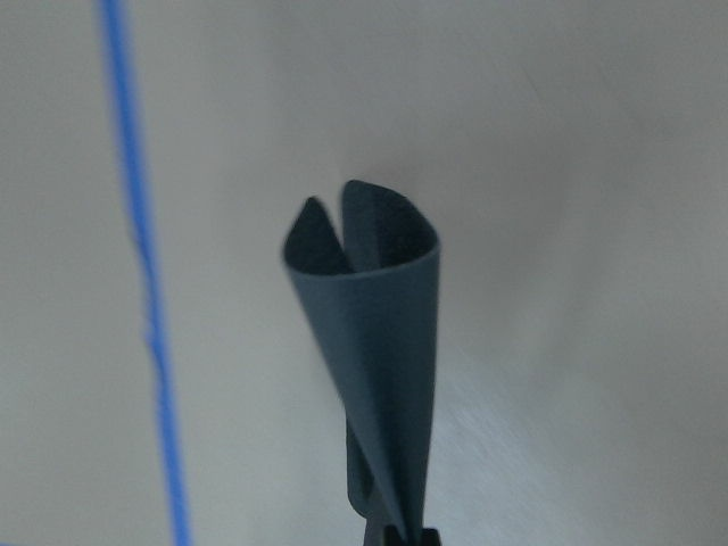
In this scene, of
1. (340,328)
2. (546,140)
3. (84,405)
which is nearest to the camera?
(340,328)

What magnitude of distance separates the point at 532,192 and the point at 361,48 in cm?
9.1

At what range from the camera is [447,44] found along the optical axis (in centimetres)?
20.5

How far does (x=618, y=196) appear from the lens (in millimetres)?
212

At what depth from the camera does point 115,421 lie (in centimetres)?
28.4

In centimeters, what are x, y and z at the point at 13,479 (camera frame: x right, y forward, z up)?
(-20.8, 30.8, -12.3)

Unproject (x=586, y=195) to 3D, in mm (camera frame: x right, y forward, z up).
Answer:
(90, 213, 31)

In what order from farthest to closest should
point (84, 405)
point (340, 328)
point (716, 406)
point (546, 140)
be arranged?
1. point (84, 405)
2. point (716, 406)
3. point (546, 140)
4. point (340, 328)

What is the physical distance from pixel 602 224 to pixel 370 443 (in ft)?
0.473

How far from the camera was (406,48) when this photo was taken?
0.207m

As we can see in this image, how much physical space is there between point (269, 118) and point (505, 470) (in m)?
0.200

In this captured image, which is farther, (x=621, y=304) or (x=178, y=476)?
(x=178, y=476)

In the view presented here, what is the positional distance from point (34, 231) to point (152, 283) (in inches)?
2.50

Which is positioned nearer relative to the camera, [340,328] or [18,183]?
[340,328]

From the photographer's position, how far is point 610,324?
9.02 inches

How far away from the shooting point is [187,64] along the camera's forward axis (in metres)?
0.221

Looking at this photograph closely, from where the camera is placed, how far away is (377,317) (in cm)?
12.4

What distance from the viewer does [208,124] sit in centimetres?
22.7

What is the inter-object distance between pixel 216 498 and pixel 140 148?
18.9 cm

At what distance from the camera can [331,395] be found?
258 mm

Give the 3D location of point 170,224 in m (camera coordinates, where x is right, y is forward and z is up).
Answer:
(-0.090, 0.244, 0.022)

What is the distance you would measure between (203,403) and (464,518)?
0.147 metres

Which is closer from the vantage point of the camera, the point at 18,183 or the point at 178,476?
the point at 18,183
